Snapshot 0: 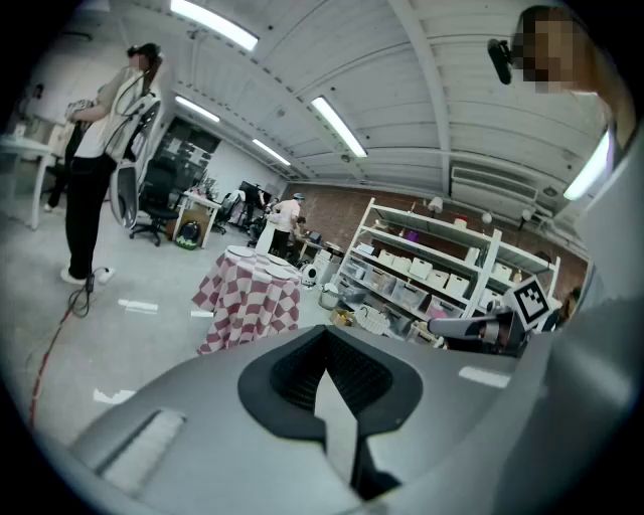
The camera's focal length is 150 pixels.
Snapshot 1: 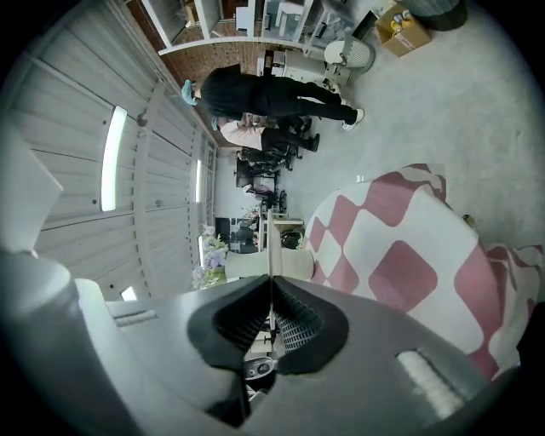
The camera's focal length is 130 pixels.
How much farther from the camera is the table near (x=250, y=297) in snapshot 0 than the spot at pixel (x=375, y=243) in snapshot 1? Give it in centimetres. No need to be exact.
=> 52
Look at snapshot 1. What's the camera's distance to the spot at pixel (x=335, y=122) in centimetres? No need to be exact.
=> 119
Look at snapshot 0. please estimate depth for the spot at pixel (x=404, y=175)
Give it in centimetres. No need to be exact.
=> 279
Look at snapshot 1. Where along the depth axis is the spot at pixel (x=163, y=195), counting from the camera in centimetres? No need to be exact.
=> 226
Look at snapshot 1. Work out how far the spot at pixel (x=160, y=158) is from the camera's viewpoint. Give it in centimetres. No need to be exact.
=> 203
